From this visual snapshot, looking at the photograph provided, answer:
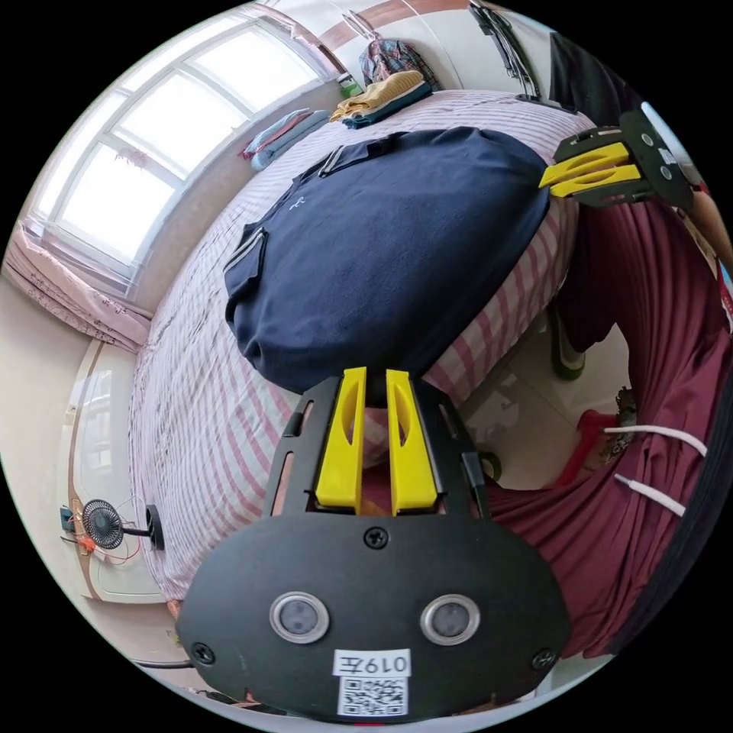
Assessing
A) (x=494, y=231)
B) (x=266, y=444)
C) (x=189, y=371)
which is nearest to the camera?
(x=494, y=231)

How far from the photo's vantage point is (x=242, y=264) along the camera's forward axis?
1.976ft

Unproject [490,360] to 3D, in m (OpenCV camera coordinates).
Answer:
(0.258, -0.024, 0.416)

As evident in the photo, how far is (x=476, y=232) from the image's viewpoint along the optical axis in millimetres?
252

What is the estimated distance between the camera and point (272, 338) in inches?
12.20

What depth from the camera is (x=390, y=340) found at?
279 mm

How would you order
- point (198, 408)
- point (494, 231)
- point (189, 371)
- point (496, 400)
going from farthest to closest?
1. point (496, 400)
2. point (189, 371)
3. point (198, 408)
4. point (494, 231)

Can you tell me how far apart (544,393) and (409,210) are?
1038 mm

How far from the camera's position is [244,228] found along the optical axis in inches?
26.97

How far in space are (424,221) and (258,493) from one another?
1.798 ft

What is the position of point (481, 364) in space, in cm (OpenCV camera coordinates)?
(21.8, -1.4, 38.6)

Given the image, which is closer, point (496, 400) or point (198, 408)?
point (198, 408)

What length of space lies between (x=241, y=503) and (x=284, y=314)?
1.262 ft

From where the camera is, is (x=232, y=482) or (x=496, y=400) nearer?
(x=232, y=482)

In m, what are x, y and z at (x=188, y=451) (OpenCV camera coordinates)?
(-0.553, 0.244, 0.492)

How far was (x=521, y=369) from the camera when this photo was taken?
94.2cm

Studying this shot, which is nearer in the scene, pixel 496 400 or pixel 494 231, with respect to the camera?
pixel 494 231

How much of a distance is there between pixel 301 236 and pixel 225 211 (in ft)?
6.717

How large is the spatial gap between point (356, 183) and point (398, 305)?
45.1 cm

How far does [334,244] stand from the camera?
38.1 cm

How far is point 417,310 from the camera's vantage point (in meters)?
0.274

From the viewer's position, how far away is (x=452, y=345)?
29.6 centimetres

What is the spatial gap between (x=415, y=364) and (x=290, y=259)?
39.8 cm
